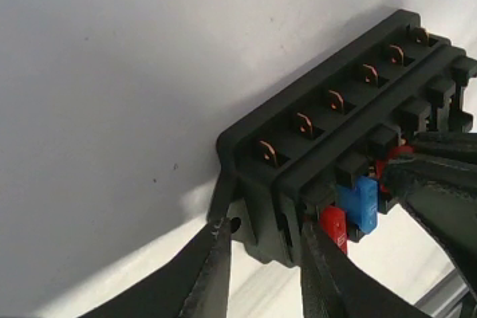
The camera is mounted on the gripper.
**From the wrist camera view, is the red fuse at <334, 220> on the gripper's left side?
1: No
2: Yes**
1

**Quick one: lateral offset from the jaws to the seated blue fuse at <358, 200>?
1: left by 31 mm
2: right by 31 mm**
2

